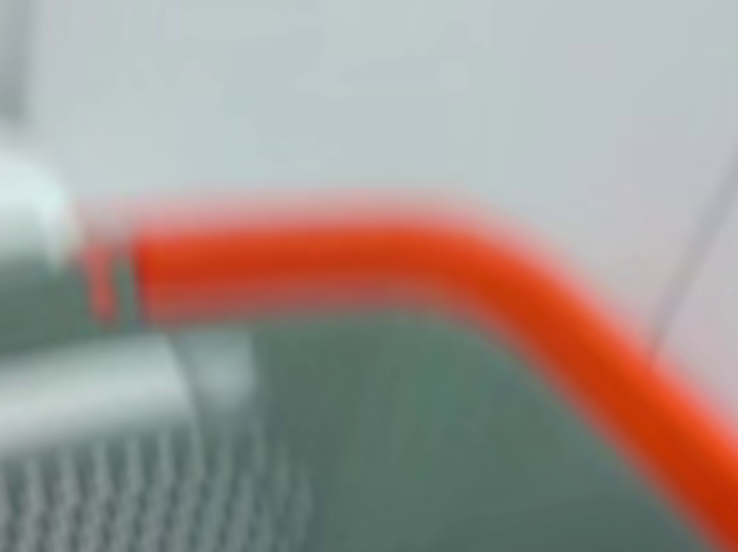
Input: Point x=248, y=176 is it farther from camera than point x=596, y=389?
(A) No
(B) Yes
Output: B
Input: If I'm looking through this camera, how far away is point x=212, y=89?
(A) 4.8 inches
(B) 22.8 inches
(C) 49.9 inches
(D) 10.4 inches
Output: B
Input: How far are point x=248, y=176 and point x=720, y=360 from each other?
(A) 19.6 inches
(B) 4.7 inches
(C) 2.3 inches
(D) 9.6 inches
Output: D
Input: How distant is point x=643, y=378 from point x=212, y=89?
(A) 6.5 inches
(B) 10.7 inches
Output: B
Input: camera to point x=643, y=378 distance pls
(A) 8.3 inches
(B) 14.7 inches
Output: B
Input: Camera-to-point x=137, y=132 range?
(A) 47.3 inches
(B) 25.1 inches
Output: B
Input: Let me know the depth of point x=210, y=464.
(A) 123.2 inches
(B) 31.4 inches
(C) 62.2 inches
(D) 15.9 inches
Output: D
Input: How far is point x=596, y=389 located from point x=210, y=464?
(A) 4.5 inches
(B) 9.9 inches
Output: A
